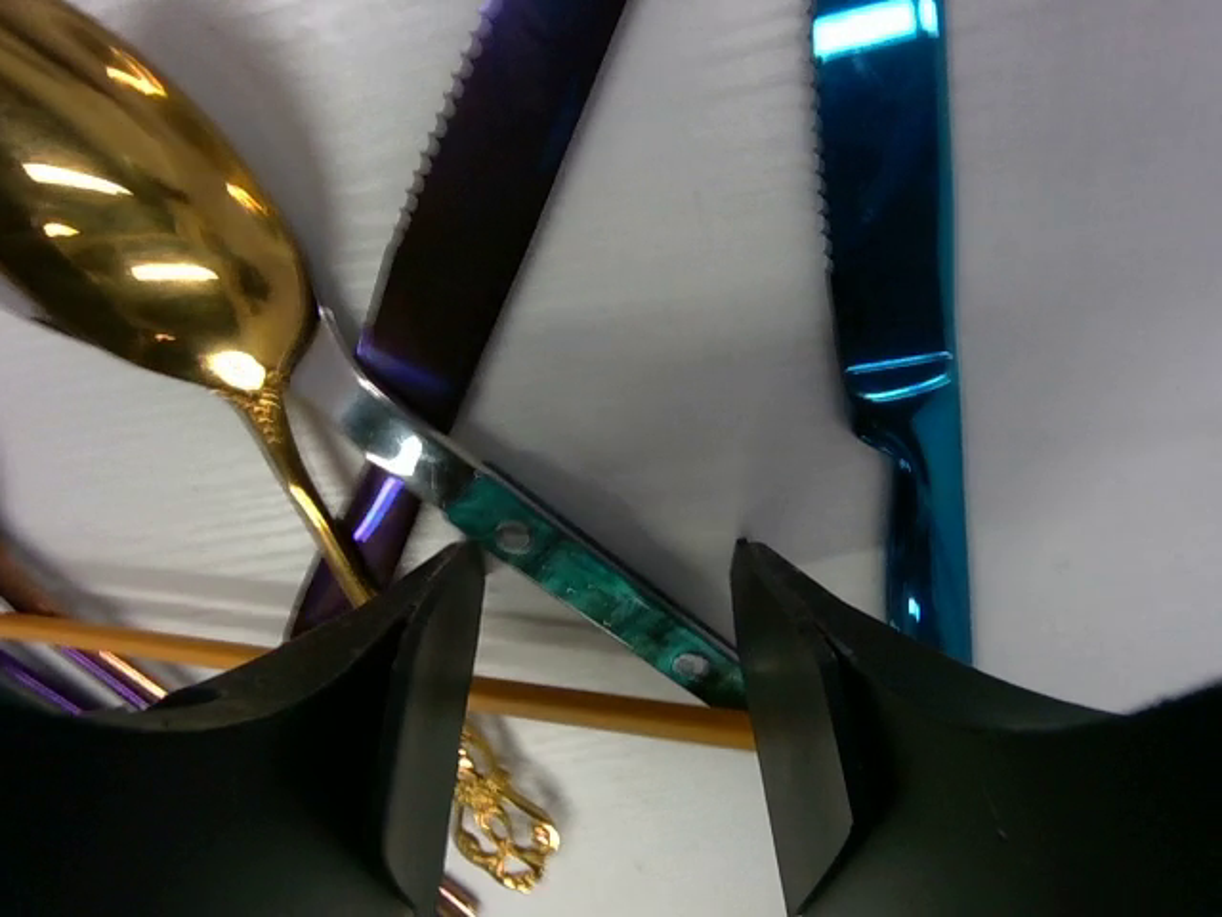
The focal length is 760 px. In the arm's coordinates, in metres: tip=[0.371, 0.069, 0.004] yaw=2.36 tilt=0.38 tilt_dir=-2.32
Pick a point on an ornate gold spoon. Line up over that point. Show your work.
Ornate gold spoon: pixel (146, 247)
Going straight down, the gripper lands at: (604, 560)
Offset right in the picture ~ -0.063 m
Offset up in the picture ~ 0.066 m
Picture right, in the arm's axes = (cos(yaw), sin(yaw)) = (cos(2.36), sin(2.36)) = (-0.710, 0.704)
Picture up, in the arm's axes = (-sin(yaw), cos(yaw)) = (-0.704, -0.710)
Move = offset right * picture right + offset up * picture up = -0.063 * (-0.710, 0.704) + 0.066 * (-0.704, -0.710) = (-0.002, -0.091) m
Goal = tip + move = (0.371, 0.069) + (-0.002, -0.091) = (0.369, -0.022) m
Distance to move = sqrt((-0.002)**2 + (-0.091)**2) = 0.091 m
Lined up to begin with (within 0.02 m)? 0.091 >= 0.02, so no
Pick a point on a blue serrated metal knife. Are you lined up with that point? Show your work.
Blue serrated metal knife: pixel (881, 52)
Going straight down, the gripper lands at: (604, 560)
Offset right in the picture ~ 0.041 m
Offset up in the picture ~ 0.088 m
Picture right, in the arm's axes = (cos(yaw), sin(yaw)) = (cos(2.36), sin(2.36)) = (-0.710, 0.704)
Picture up, in the arm's axes = (-sin(yaw), cos(yaw)) = (-0.704, -0.710)
Move = offset right * picture right + offset up * picture up = 0.041 * (-0.710, 0.704) + 0.088 * (-0.704, -0.710) = (-0.091, -0.034) m
Goal = tip + move = (0.371, 0.069) + (-0.091, -0.034) = (0.280, 0.035) m
Distance to move = sqrt((-0.091)**2 + (-0.034)**2) = 0.097 m
Lined up (within 0.02 m)? 0.097 >= 0.02, so no
